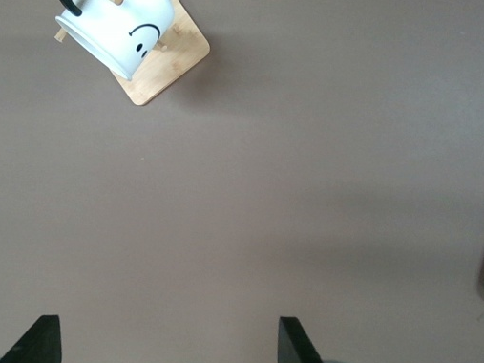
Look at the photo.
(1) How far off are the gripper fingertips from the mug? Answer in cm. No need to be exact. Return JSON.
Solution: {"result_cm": 29}
